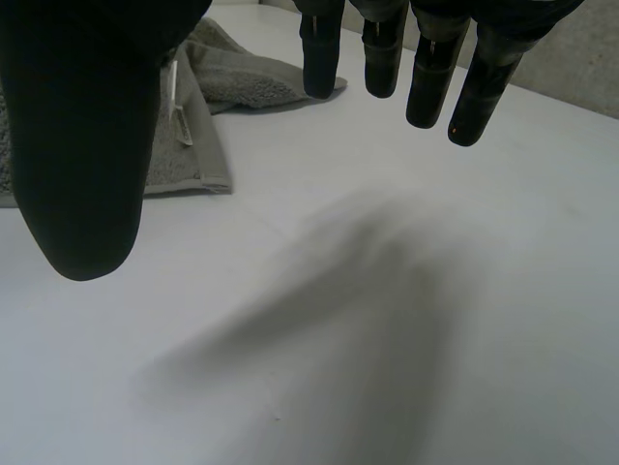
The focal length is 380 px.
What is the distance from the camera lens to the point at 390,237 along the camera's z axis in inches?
12.03

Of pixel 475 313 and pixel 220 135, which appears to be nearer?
pixel 475 313

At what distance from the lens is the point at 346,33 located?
0.725 metres

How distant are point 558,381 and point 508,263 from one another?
0.094 meters

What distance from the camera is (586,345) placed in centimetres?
24.8

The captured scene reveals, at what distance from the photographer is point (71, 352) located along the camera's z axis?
0.223 metres

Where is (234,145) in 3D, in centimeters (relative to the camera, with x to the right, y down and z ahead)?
(-7.2, -8.4, 38.6)

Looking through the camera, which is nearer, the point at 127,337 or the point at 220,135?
the point at 127,337

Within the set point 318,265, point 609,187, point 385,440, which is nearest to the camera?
point 385,440

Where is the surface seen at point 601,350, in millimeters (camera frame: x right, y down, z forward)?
(192, 79, 246)

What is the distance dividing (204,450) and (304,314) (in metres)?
0.096

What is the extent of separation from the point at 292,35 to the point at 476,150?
1.388ft

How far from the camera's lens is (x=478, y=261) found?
0.295 metres

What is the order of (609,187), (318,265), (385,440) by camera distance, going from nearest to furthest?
(385,440) < (318,265) < (609,187)

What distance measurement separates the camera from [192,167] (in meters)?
0.341

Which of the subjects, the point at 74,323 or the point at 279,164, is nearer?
the point at 74,323

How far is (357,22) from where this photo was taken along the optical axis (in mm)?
733

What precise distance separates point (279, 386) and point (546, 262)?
232 millimetres

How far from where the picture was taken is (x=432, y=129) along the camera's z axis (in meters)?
0.449

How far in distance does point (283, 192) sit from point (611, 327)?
263mm

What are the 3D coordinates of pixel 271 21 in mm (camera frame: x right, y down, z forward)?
(-67, -401, 732)

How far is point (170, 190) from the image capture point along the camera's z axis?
1.062 feet

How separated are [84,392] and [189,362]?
0.056m
